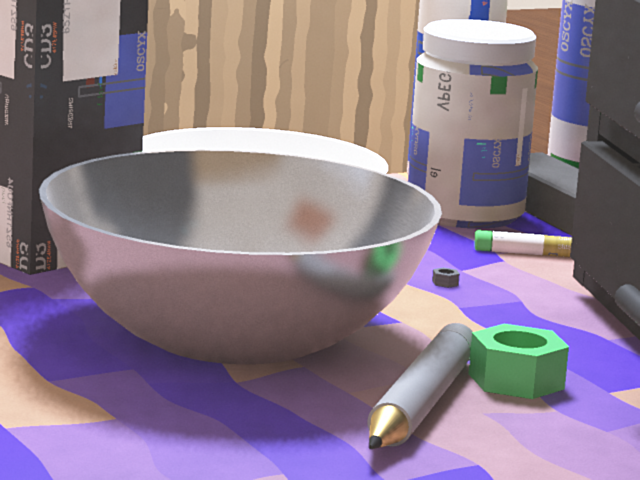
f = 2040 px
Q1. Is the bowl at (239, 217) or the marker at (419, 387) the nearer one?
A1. marker

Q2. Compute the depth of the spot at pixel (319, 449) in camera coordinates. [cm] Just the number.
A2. 82.9

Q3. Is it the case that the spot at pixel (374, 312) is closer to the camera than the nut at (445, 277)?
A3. Yes

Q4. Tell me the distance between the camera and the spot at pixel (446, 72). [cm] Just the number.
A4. 114.5

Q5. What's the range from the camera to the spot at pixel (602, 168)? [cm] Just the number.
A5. 100.9

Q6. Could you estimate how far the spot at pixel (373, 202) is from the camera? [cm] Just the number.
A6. 100.3

